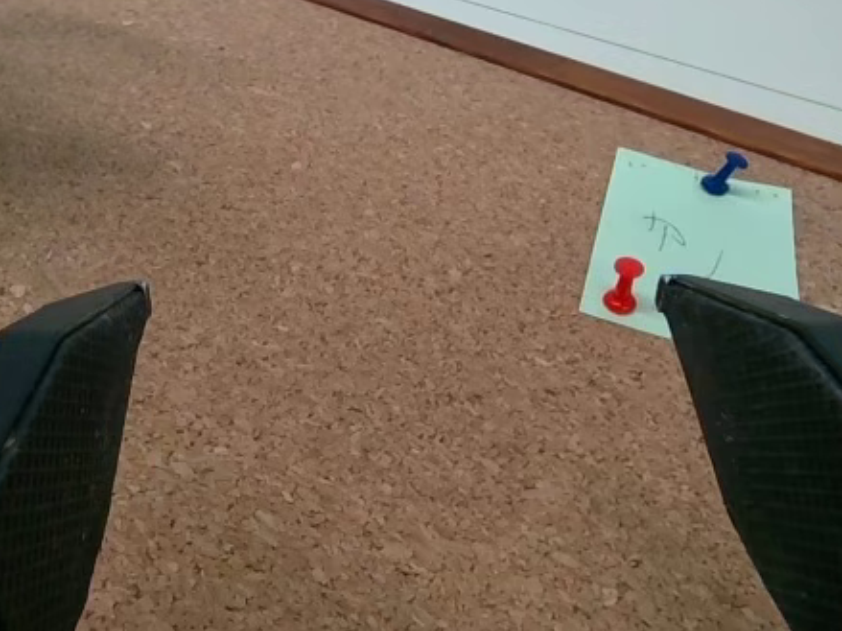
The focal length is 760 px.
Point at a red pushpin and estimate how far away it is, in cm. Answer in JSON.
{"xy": [618, 302], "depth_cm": 18.2}
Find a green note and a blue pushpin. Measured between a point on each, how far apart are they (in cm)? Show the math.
Green note: pixel (660, 221), depth ≈ 20.8 cm
Blue pushpin: pixel (716, 186), depth ≈ 21.8 cm
Difference in the image plane ≈ 2.3 cm
Depth difference = 21.8 − 20.8 = 1.0 cm
Straight-line distance = √(difference in the image plane² + depth difference²) = √(2.3² + 1.0²) = 2.5 cm
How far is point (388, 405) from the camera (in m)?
0.159
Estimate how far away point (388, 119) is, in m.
0.244
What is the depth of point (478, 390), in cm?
16.2
